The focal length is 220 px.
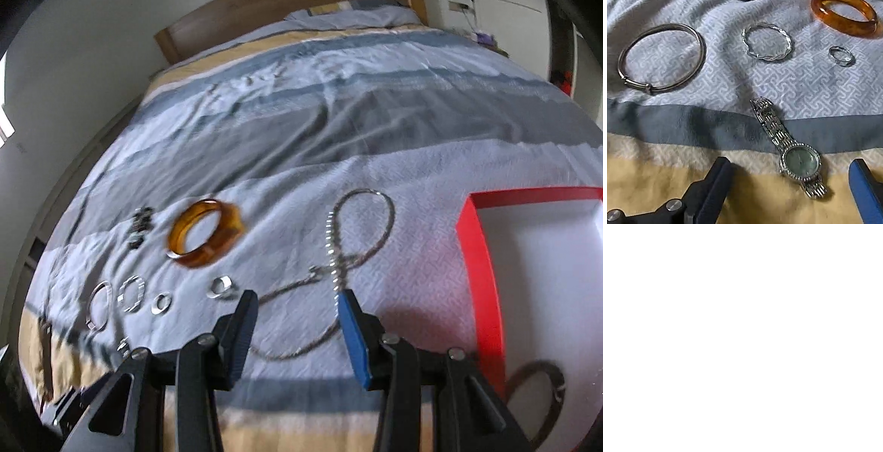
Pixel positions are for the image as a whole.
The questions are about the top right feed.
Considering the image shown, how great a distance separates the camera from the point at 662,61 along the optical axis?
0.491 ft

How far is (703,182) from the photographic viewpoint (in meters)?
0.092

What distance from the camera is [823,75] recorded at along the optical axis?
147mm

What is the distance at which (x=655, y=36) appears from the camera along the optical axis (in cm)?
16.3

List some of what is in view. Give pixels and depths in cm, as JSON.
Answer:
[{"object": "watch", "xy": [791, 151], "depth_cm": 11.9}]

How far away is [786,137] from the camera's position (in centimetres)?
12.3

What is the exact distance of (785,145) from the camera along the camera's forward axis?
121 millimetres

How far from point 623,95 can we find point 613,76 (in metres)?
0.021

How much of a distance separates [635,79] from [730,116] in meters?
0.074

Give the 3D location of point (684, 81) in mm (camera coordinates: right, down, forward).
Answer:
(-40, -19, 141)

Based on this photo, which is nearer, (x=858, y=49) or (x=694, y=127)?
(x=694, y=127)

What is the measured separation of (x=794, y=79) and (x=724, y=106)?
0.051 meters

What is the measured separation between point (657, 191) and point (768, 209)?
0.188 feet

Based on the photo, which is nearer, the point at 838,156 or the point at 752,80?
the point at 838,156

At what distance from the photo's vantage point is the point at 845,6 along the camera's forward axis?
20.2cm

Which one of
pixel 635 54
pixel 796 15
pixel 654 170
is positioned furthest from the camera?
pixel 796 15

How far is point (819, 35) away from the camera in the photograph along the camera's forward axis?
171 millimetres

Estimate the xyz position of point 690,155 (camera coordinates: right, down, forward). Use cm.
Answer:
(-3.0, 2.3, 11.5)
